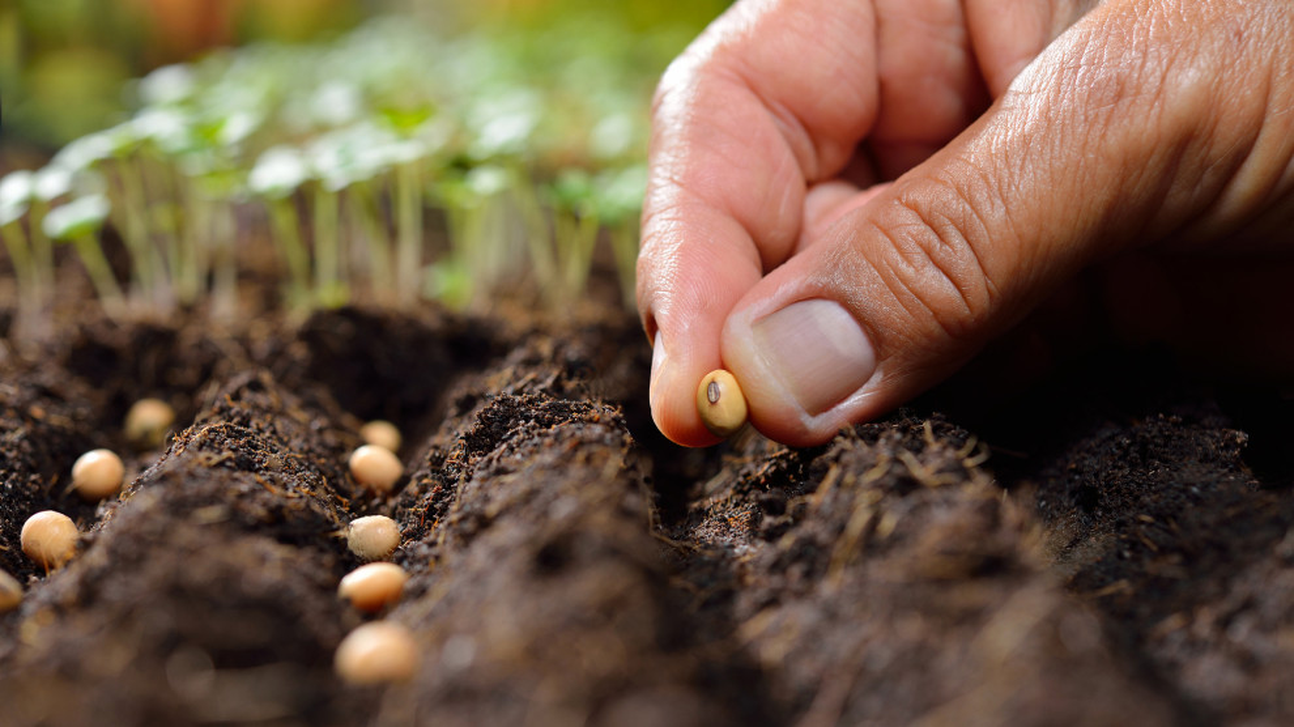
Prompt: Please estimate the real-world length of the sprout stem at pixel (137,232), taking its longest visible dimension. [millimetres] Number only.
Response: 35

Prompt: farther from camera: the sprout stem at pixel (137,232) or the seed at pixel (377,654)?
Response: sprout stem

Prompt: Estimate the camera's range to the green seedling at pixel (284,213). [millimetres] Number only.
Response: 250

